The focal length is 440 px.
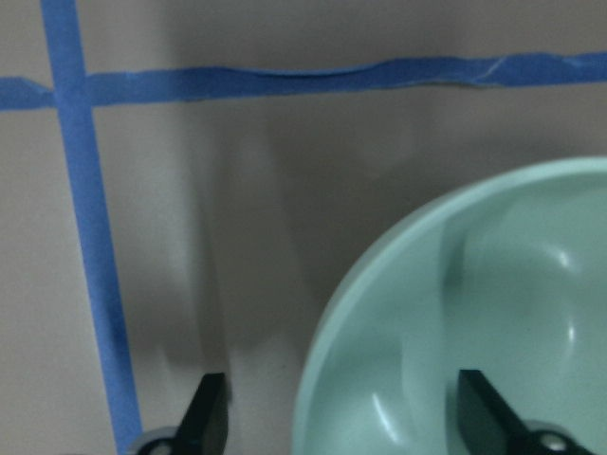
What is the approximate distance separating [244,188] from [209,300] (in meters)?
0.041

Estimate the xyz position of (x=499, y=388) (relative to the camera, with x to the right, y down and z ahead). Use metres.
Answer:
(0.069, 0.057, 0.156)

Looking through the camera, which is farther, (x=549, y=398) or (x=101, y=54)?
(x=549, y=398)

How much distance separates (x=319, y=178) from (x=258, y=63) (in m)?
0.041

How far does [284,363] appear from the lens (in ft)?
0.518

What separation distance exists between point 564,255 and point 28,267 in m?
0.177

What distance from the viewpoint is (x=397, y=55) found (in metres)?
0.143

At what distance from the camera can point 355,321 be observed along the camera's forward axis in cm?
14.0

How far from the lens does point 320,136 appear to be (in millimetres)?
145

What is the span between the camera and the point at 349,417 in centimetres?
14.0

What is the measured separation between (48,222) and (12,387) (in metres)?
0.060

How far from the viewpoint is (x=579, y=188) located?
137 mm

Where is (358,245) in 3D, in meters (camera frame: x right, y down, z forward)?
(0.018, 0.005, 0.153)

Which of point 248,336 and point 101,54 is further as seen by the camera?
point 248,336

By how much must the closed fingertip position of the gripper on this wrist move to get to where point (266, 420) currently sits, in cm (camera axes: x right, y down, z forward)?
(-2.7, 1.3, 0.1)

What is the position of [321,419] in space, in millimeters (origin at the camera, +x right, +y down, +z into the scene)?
(5, 55, 128)

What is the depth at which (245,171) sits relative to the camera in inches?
5.71

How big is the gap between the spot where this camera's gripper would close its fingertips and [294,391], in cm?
1.7

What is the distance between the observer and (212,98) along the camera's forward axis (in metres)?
0.140

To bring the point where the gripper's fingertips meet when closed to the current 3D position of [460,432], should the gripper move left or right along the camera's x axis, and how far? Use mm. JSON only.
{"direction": "right", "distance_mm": 38}

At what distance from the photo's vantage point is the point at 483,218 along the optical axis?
141 millimetres

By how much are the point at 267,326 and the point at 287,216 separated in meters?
0.040

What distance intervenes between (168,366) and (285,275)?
0.172ft
